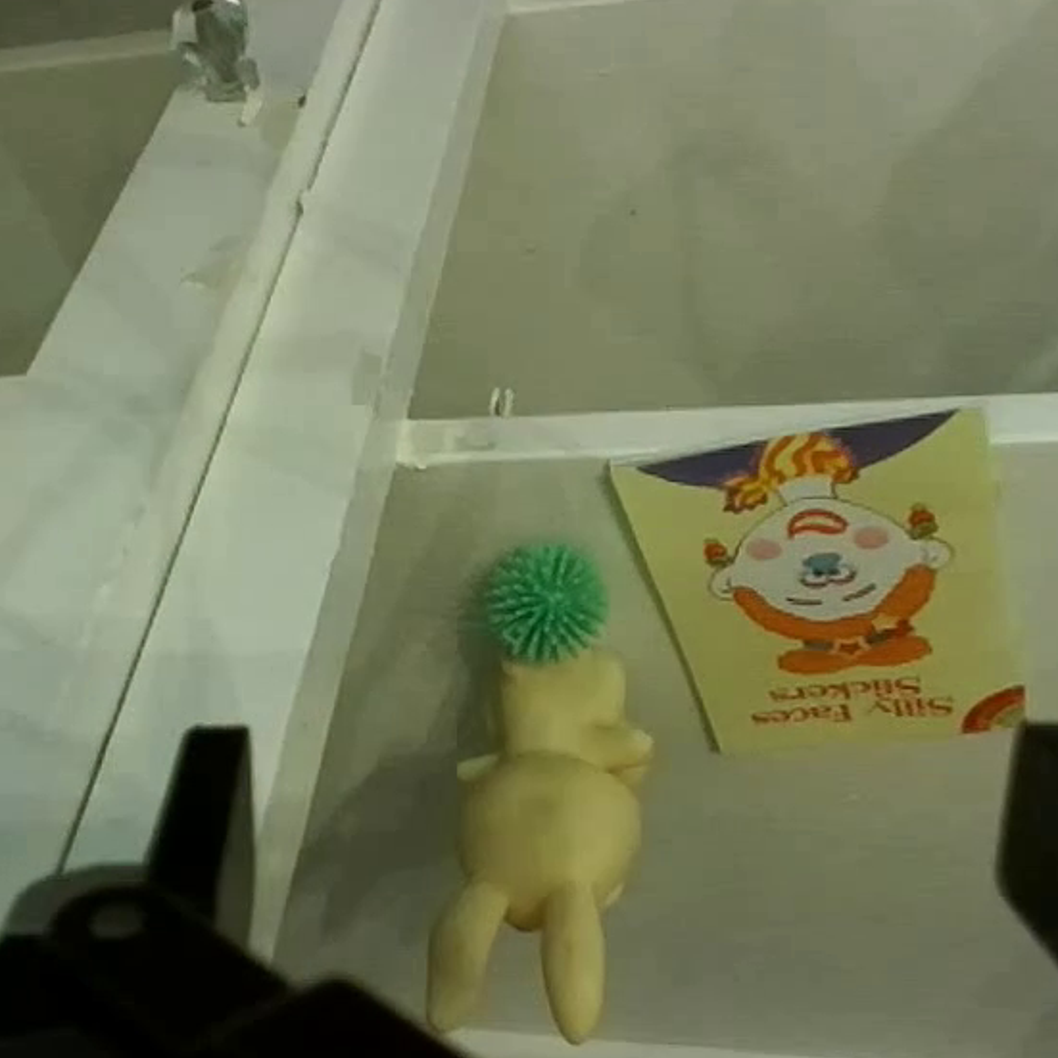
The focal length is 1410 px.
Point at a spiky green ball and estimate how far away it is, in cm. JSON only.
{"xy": [548, 605], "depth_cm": 43.9}
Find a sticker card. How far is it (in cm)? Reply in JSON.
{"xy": [845, 584], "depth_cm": 44.1}
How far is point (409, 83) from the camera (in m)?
0.515
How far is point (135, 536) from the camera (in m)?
0.354
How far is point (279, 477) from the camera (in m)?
0.380
